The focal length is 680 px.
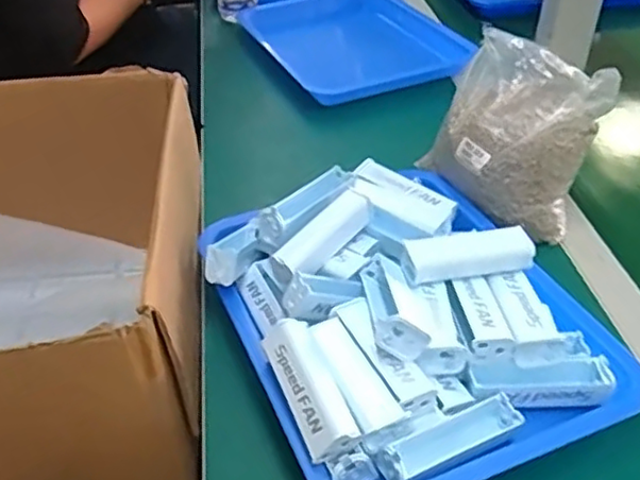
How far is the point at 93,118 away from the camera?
768 mm

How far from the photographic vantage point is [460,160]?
0.665 m

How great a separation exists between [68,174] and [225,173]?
0.208 meters

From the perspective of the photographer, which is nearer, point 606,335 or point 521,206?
point 606,335

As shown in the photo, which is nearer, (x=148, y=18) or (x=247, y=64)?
(x=247, y=64)

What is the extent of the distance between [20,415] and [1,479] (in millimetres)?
94

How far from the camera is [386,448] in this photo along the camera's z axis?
0.466 metres

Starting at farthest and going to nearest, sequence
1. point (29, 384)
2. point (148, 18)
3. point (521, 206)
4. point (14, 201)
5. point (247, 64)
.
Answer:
point (148, 18), point (247, 64), point (14, 201), point (521, 206), point (29, 384)

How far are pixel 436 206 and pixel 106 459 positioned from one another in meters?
0.367

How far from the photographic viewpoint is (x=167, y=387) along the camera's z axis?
20.13 inches

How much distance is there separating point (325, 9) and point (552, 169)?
632 millimetres

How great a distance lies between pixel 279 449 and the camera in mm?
488

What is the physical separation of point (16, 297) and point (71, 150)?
0.208 m

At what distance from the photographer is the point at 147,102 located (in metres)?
0.761

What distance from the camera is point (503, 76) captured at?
26.26 inches

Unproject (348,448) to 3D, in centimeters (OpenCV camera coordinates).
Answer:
(1.8, 13.6, 45.3)

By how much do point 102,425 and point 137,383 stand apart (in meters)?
0.062

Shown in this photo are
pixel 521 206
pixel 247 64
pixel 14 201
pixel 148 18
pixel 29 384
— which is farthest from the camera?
pixel 148 18

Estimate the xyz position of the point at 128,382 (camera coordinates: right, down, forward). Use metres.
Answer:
(-0.140, 0.104, 0.495)

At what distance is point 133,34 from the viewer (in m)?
1.466

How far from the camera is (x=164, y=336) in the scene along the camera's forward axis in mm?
483

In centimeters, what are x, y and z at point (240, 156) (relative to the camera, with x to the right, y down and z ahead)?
(-10.8, -11.4, 92.8)

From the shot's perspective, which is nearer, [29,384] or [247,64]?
[29,384]
